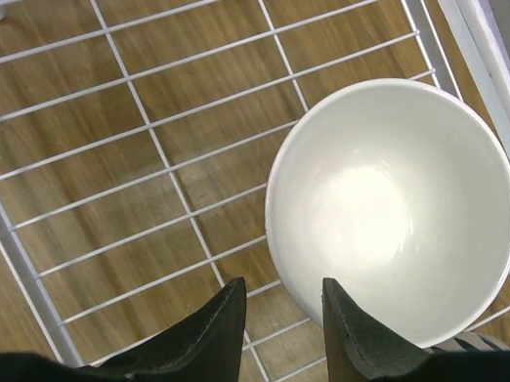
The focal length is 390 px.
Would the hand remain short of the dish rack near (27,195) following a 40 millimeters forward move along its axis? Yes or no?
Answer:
Yes.
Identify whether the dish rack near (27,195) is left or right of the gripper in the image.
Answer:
left
